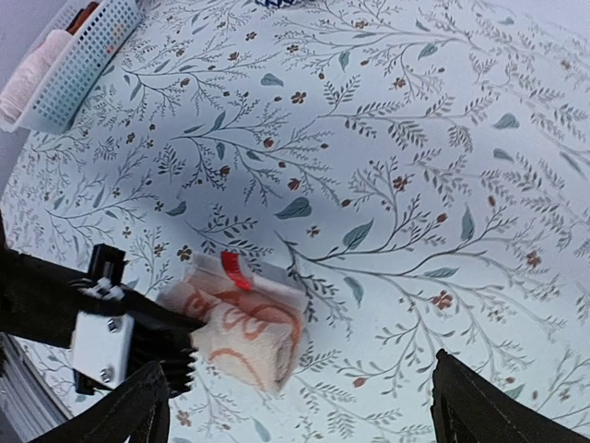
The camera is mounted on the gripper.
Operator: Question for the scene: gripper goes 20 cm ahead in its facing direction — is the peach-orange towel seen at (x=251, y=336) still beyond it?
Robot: No.
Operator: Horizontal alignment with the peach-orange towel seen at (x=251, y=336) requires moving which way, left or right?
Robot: left
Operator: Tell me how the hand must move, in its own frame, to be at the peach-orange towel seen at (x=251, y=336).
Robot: 3.2 cm left, then 7.3 cm down, then 9.0 cm forward.
